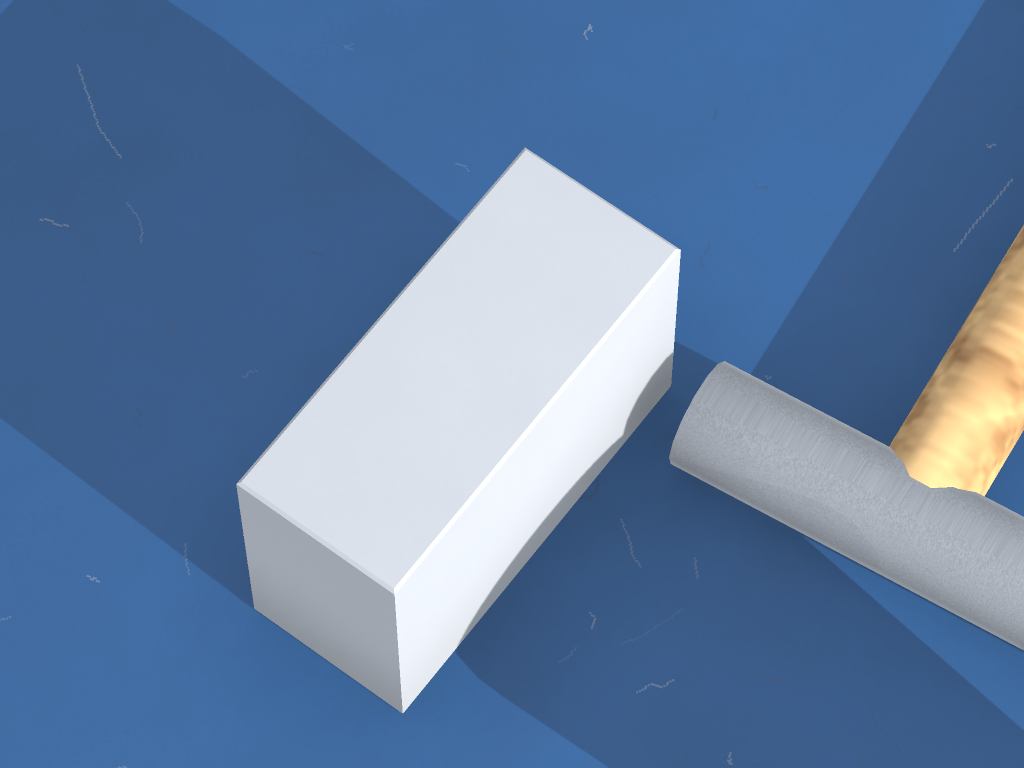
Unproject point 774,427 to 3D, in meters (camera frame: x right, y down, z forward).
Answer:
(0.060, 0.010, 0.977)

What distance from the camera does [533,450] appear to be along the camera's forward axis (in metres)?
0.940

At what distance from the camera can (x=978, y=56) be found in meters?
1.050

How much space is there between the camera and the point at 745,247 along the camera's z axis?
1.027 metres

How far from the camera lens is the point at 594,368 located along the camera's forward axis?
37.16 inches

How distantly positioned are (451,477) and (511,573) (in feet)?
0.221

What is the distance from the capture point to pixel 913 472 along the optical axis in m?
0.973

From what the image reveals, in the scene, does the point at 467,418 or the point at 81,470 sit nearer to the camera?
the point at 467,418

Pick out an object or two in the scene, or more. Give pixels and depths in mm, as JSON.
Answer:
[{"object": "box", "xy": [461, 429], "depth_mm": 928}]

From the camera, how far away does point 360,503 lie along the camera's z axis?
0.920m

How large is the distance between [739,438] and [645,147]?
0.095 metres

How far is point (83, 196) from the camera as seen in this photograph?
1034 mm

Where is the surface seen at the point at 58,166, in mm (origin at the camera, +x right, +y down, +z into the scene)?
(-110, -53, 1038)

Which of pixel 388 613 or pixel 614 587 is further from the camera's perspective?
pixel 614 587

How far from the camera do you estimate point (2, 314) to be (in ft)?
3.346

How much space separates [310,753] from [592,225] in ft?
0.449

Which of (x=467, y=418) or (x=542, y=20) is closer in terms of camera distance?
(x=467, y=418)

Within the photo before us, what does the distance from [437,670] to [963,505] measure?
126mm
